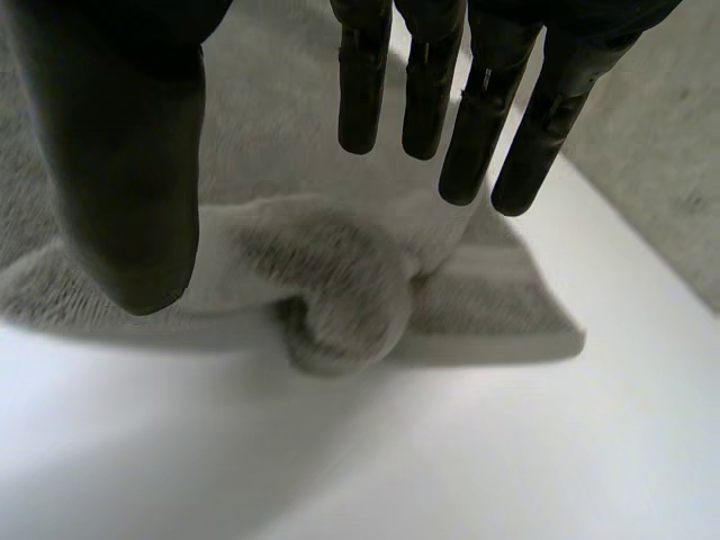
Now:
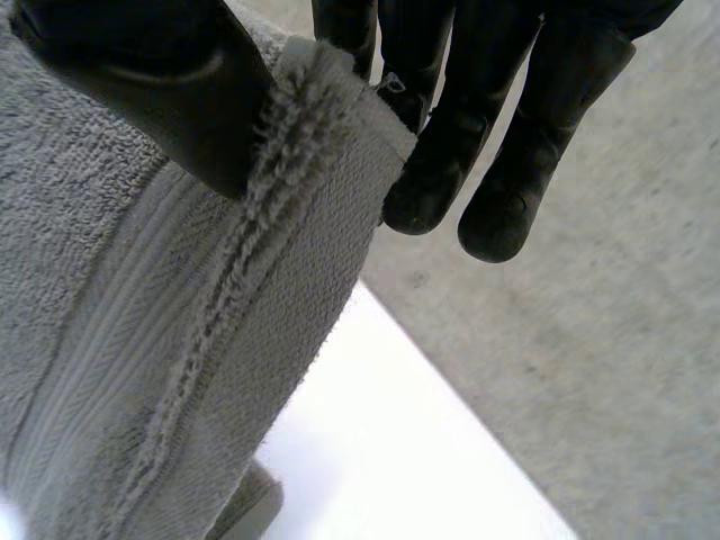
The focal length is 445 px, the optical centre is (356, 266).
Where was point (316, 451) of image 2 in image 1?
[630, 384]
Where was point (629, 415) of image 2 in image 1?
out of view
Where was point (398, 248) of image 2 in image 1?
[669, 167]
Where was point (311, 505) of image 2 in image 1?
[643, 441]
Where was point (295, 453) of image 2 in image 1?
[613, 384]
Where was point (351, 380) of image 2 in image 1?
[636, 313]
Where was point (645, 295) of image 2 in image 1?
out of view
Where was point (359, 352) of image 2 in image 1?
[633, 284]
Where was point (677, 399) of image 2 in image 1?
out of view
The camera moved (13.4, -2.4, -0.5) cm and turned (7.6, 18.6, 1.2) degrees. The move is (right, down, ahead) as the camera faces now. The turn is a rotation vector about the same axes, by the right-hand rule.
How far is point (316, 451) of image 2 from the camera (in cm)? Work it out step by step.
Same point in image 1: (630, 384)
Lens distortion: small
With the camera's turn undone = (630, 384) rotated by (-7.6, -18.6, -1.2) degrees = (468, 426)
Shift in x = 468 - 316 = 152 px
Pixels from centre = 468 - 356 = 112 px
Depth = (focal length * move right - pixels from centre * move ahead) / shift = (445 * 13.4 - 112 * (-0.5)) / 152 = (5963 - (-56)) / 152 = 6019 / 152 = 39.6 cm
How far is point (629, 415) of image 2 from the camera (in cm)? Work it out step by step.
Same point in image 1: out of view, so can't triangulate
Depth ~ 55.5 cm
